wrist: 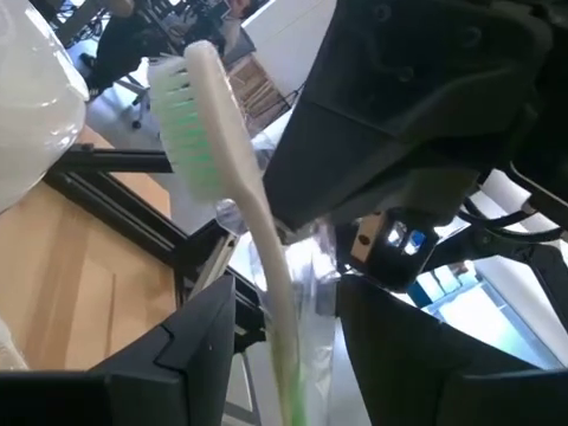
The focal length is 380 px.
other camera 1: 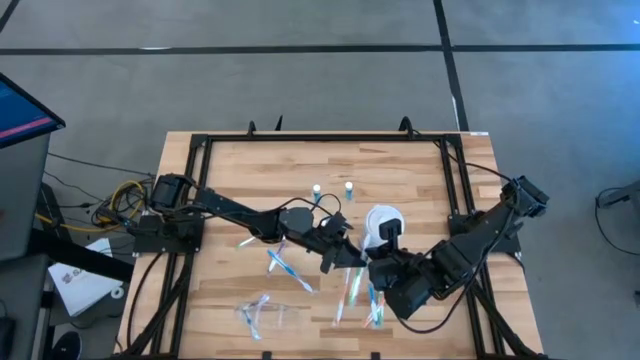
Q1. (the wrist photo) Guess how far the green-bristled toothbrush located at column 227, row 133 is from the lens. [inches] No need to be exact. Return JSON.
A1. {"answer_in": 3}

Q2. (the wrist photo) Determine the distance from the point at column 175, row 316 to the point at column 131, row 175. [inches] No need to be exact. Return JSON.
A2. {"answer_in": 21}

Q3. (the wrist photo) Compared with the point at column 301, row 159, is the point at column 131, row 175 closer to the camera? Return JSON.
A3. {"answer": false}

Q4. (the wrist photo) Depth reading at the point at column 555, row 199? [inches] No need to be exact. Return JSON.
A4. {"answer_in": 6}

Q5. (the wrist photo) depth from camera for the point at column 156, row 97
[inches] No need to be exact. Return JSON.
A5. {"answer_in": 3}

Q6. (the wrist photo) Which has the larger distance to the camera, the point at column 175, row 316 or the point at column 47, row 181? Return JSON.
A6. {"answer": "point at column 47, row 181"}

